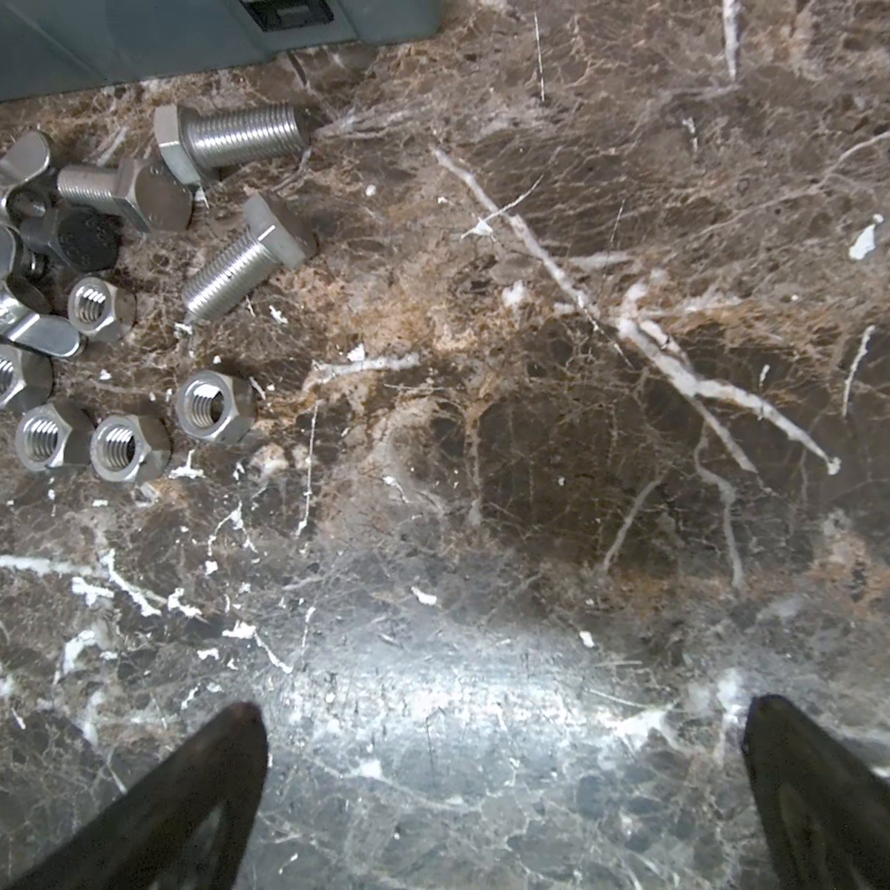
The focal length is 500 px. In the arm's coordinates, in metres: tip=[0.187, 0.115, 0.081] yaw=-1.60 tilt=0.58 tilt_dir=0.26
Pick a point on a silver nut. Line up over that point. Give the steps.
Silver nut: pixel (214, 397)
Spot straight below the gripper: (550, 623)
Gap right in the image ≈ -0.130 m
Gap up in the image ≈ 0.074 m
Image right, in the arm's axes = (cos(yaw), sin(yaw)) = (cos(-1.60), sin(-1.60)) = (-0.029, -1.000)
Image up, in the arm's axes = (-sin(yaw), cos(yaw)) = (1.000, -0.029)
Move = gap right × image right + gap up × image up = -0.130 × (-0.029, -1.000) + 0.074 × (1.000, -0.029) = (0.078, 0.128) m
Goal = tip + move = (0.187, 0.115) + (0.078, 0.128) = (0.265, 0.243) m
Length of the move = √(0.078² + 0.128²) = 0.150 m
Lined up before the move (within 0.02 m)? 0.150 ≥ 0.02, so no
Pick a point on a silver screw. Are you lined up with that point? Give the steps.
Silver screw: pixel (279, 242)
Spot straight below the gripper: (550, 623)
Gap right in the image ≈ -0.091 m
Gap up in the image ≈ 0.120 m
Image right, in the arm's axes = (cos(yaw), sin(yaw)) = (cos(-1.60), sin(-1.60)) = (-0.029, -1.000)
Image up, in the arm's axes = (-sin(yaw), cos(yaw)) = (1.000, -0.029)
Move = gap right × image right + gap up × image up = -0.091 × (-0.029, -1.000) + 0.120 × (1.000, -0.029) = (0.123, 0.088) m
Goal = tip + move = (0.187, 0.115) + (0.123, 0.088) = (0.310, 0.203) m
Length of the move = √(0.123² + 0.088²) = 0.151 m
Lined up (within 0.02 m)? 0.151 ≥ 0.02, so no
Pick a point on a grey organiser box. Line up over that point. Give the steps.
Grey organiser box: pixel (56, 35)
Spot straight below the gripper: (550, 623)
Gap right in the image ≈ -0.177 m
Gap up in the image ≈ 0.195 m
Image right, in the arm's axes = (cos(yaw), sin(yaw)) = (cos(-1.60), sin(-1.60)) = (-0.029, -1.000)
Image up, in the arm's axes = (-sin(yaw), cos(yaw)) = (1.000, -0.029)
Move = gap right × image right + gap up × image up = -0.177 × (-0.029, -1.000) + 0.195 × (1.000, -0.029) = (0.200, 0.171) m
Goal = tip + move = (0.187, 0.115) + (0.200, 0.171) = (0.387, 0.286) m
Length of the move = √(0.200² + 0.171²) = 0.263 m
Lined up before the move (within 0.02 m)? 0.263 ≥ 0.02, so no
